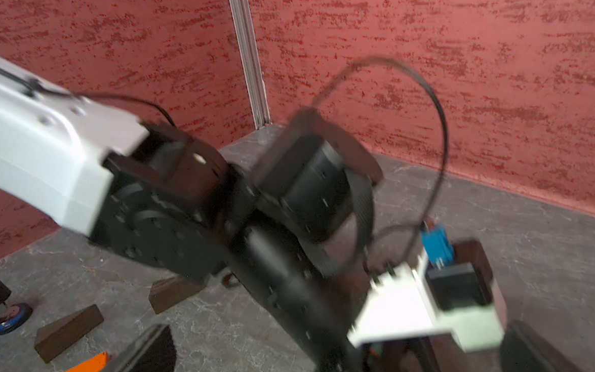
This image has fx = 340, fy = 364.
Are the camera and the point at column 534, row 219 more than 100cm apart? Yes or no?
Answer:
No
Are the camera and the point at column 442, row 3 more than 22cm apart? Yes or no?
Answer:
Yes
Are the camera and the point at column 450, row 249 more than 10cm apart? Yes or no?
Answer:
Yes
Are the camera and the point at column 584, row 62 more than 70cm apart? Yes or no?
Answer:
No
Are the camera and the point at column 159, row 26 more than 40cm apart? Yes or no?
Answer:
Yes
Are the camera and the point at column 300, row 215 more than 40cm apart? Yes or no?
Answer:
No
